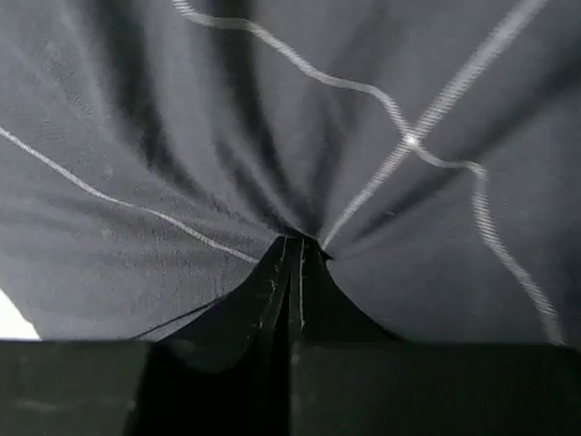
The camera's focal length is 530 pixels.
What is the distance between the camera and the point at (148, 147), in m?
0.181 meters

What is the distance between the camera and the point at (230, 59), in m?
0.146 meters

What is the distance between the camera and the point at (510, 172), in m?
0.122 meters

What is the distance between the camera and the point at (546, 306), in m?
0.130 meters

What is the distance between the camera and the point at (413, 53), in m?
0.119 meters

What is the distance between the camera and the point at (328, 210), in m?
0.151 meters

